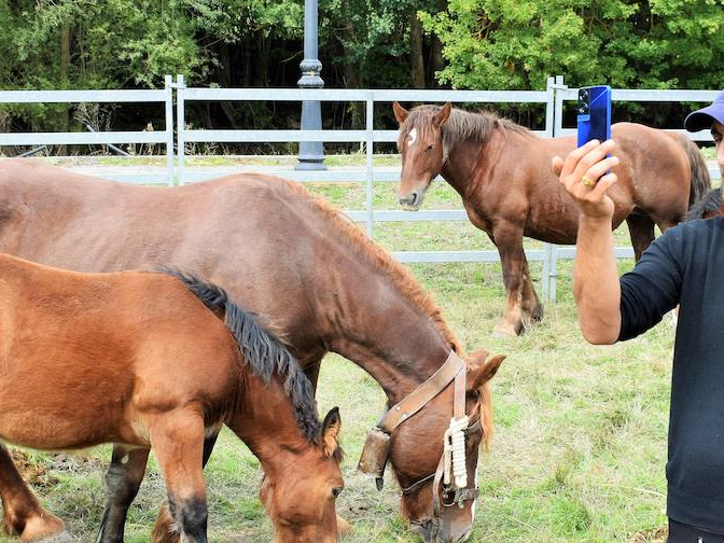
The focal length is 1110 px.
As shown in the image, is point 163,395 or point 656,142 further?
point 656,142

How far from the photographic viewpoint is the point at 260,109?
87.2 feet

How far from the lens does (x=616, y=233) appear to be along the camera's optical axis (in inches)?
488

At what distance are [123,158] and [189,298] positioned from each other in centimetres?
971

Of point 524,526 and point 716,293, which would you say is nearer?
point 716,293

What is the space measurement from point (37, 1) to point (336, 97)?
11066 mm

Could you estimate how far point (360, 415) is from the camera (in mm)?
7166

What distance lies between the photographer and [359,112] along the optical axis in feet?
85.0

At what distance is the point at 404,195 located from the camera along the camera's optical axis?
974 centimetres

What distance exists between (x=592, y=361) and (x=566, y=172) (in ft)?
20.7

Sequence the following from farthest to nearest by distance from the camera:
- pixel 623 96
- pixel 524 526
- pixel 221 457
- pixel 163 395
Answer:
pixel 623 96 → pixel 221 457 → pixel 524 526 → pixel 163 395

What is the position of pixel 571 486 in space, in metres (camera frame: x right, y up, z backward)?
(1.10, -1.13, -5.88)

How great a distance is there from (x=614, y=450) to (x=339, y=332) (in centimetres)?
223

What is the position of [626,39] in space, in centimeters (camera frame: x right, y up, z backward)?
(542, 476, -2290)

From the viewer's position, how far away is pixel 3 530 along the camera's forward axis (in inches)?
213

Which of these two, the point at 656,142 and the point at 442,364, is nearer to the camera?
the point at 442,364

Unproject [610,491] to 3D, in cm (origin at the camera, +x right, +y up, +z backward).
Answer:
(129, -115, -582)

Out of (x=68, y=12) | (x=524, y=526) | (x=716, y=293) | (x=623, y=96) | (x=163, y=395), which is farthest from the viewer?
(x=68, y=12)

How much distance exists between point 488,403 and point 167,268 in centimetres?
160

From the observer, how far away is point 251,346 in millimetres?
4411

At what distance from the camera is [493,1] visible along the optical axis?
22.0 meters

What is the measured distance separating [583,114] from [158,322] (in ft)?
7.54

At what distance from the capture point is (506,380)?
7.95 m
